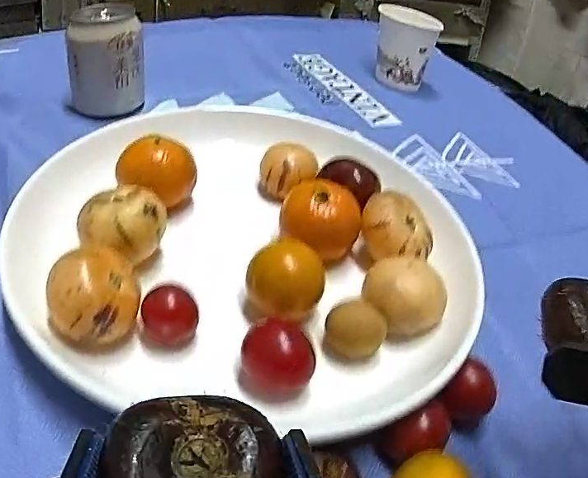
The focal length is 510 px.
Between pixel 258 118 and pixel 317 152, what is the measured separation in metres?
0.05

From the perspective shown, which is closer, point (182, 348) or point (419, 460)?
point (419, 460)

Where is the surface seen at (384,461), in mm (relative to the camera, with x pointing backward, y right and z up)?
(-209, 44, -96)

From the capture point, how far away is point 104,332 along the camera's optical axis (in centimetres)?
20.1

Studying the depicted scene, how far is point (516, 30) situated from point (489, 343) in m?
1.73

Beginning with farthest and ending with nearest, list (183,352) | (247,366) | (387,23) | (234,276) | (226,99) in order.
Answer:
(387,23) → (226,99) → (234,276) → (183,352) → (247,366)

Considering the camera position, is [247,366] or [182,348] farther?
[182,348]

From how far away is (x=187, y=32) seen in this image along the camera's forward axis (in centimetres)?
59.5

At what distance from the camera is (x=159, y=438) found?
0.326ft

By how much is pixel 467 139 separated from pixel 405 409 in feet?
1.19

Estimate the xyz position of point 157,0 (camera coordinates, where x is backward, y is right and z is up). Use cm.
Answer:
(-124.8, -33.8, 66.4)

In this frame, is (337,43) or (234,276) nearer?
(234,276)

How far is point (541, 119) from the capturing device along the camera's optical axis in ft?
4.04

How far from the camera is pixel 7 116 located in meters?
0.39

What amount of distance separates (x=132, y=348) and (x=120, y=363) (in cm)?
1.1

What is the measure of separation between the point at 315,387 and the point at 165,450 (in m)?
0.13

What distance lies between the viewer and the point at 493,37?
5.642 ft

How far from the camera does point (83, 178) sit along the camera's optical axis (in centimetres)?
29.5

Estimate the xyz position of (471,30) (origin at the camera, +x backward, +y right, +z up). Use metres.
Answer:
(-1.595, 0.639, 0.728)

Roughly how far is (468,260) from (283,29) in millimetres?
490

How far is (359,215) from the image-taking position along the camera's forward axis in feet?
0.93

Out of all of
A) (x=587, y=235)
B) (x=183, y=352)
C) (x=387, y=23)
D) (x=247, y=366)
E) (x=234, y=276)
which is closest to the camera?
(x=247, y=366)

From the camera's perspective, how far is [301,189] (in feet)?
0.91
